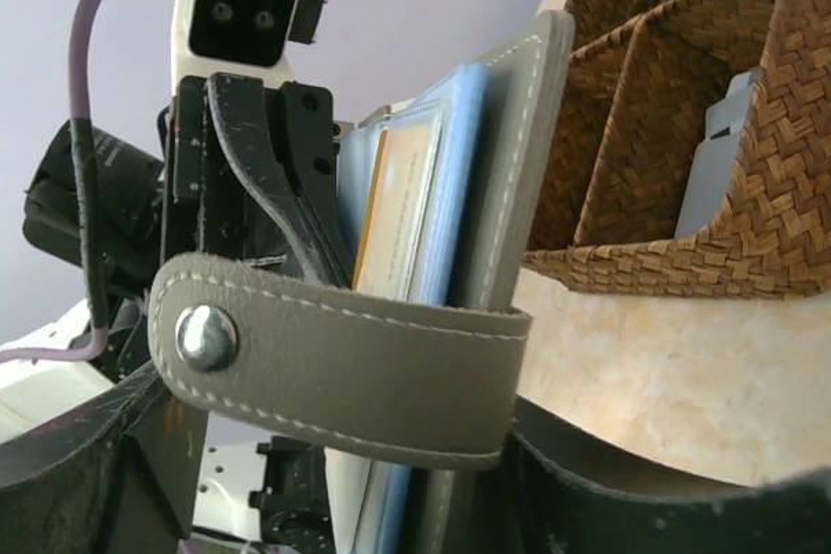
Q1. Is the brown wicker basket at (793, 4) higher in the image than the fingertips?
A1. yes

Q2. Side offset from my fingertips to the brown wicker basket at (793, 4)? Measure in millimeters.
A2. right by 213 millimeters

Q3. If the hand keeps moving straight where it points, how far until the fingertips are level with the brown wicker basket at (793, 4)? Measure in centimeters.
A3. approximately 18.0 centimeters

